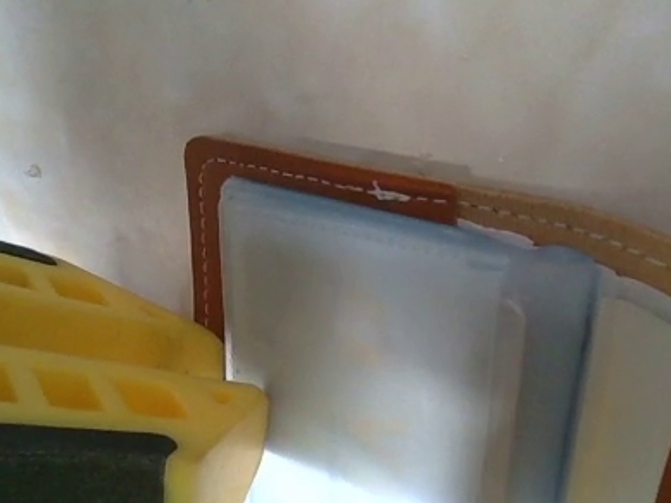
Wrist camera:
**Question:** What's the distance to the point at (337, 269) from the camera position in m? Format: JSON
**Answer:** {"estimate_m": 0.109}

**Question:** Would the point at (589, 331) be more than 0.16 m from the camera in this shot? Format: JSON
**Answer:** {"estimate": false}

**Question:** Guess how far the point at (587, 440) is from the lens. (in m) Format: JSON
**Answer:** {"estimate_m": 0.091}

